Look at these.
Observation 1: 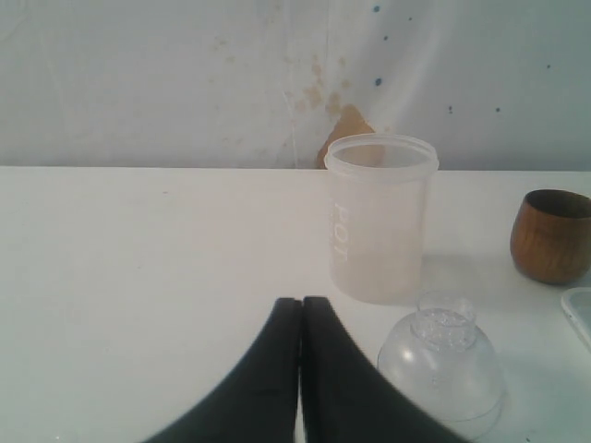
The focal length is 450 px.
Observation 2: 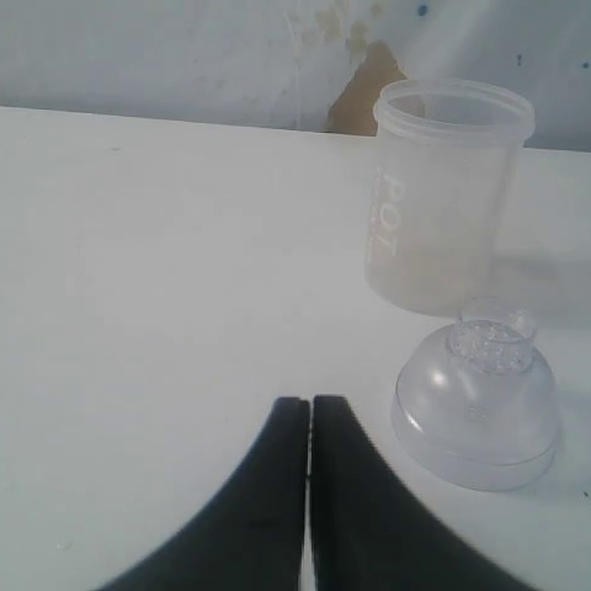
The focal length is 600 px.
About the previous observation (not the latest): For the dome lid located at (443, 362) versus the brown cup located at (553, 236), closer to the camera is the dome lid.
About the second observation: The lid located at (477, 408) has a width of 84 millimetres.
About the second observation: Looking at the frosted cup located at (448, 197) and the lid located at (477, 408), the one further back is the frosted cup.
